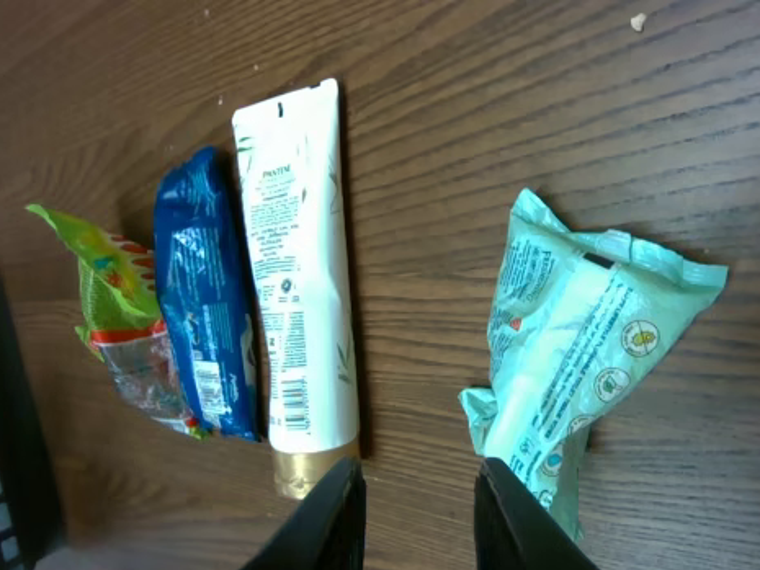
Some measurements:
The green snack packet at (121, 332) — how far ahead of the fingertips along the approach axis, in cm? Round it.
22 cm
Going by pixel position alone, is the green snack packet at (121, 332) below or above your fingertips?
above
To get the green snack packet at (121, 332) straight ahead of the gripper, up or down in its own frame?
down
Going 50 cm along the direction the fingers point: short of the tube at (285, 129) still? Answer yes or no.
no
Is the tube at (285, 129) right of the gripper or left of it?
left
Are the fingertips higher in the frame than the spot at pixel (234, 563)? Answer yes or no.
yes
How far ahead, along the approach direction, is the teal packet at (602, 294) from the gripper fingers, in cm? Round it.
9 cm
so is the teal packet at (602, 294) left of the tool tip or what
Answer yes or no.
no
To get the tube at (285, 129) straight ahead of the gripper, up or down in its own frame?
up
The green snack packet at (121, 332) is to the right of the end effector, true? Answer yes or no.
no
